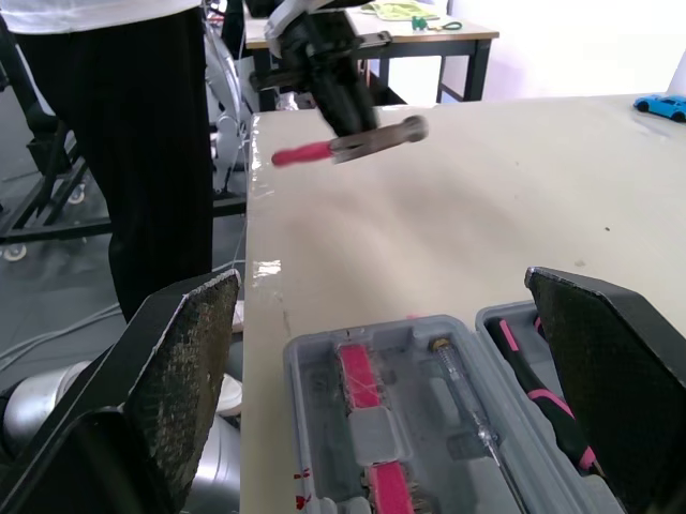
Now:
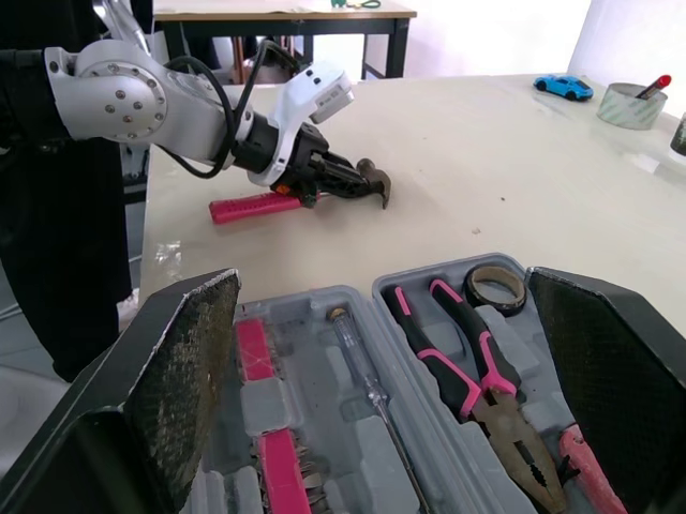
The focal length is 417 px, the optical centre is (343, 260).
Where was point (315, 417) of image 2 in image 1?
[422, 451]
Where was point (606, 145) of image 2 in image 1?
out of view
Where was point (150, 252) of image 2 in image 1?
[252, 271]
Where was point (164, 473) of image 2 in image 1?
on the gripper
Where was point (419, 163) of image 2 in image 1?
[513, 189]
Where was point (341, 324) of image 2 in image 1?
[445, 356]
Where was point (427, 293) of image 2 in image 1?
[532, 329]
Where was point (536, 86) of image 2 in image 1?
[637, 107]
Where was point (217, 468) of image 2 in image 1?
[328, 495]
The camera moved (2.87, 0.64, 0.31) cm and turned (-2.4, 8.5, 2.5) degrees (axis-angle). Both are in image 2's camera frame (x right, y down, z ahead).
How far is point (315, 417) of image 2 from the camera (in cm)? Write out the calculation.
Match in image 1: (422, 451)
Lens distortion: small
Without the rotation = (422, 451) rotated by (2.4, -8.5, -2.5) degrees = (366, 425)
Disparity in x = 366 − 315 = 51 px
Pixels from centre = 366 − 343 = 23 px
Depth = (focal length × move right − pixels from centre × move ahead) / disparity = (417 × 2.87 − 23 × 0.31) / 51 = (1196.79 − 7.13) / 51 = 1189.66 / 51 = 23.3 cm
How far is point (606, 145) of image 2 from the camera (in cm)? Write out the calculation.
Match in image 1: out of view, so can't triangulate
Depth ≈ 54.8 cm
